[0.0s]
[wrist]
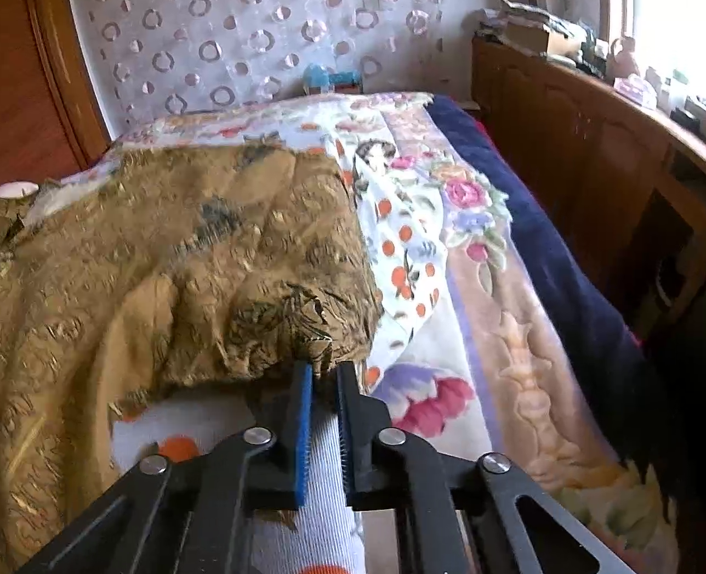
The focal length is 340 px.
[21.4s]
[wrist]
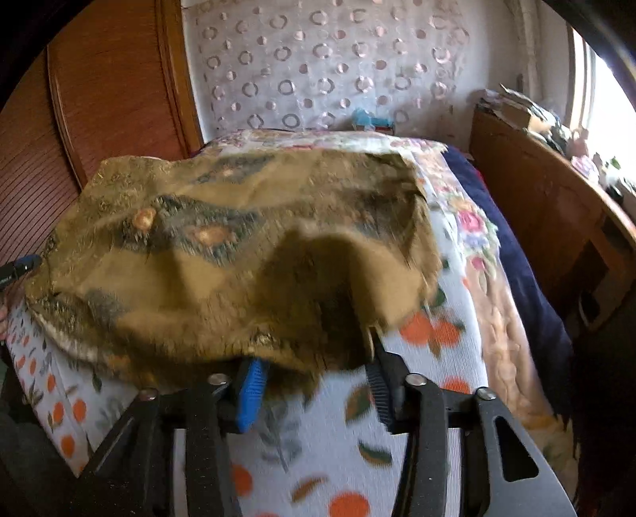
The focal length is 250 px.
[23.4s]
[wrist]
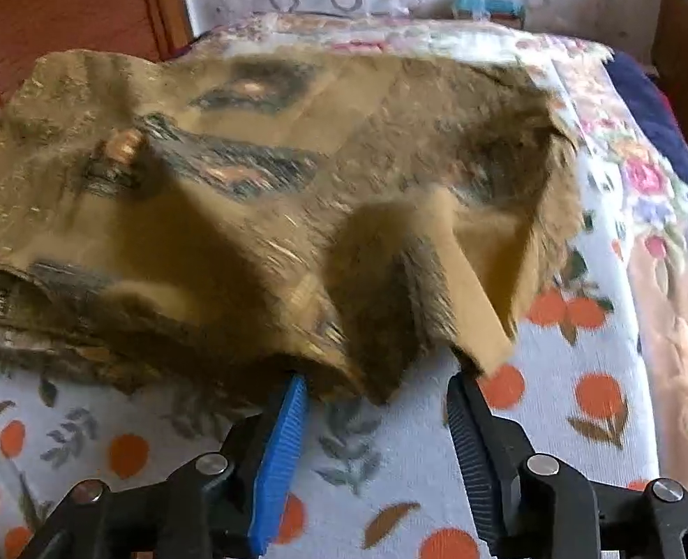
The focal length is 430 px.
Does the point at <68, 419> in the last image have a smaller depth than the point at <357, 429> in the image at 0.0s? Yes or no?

no

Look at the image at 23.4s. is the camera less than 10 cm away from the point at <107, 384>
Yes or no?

no

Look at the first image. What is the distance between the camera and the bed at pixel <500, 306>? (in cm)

approx. 50.0 cm

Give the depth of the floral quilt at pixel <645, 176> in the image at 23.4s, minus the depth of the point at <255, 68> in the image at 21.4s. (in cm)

-79.3 cm

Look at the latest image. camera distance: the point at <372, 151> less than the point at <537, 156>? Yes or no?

no

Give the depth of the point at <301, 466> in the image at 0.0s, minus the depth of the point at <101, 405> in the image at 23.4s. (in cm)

-9.4 cm

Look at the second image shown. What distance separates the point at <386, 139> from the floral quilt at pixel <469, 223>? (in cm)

approx. 74.7 cm

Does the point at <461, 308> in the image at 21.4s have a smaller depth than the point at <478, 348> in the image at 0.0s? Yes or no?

yes

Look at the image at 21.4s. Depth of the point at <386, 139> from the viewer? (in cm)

approx. 113.5 cm

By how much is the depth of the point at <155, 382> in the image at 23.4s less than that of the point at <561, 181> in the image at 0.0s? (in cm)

97.6 cm

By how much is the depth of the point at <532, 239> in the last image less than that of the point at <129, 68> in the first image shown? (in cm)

128.1 cm

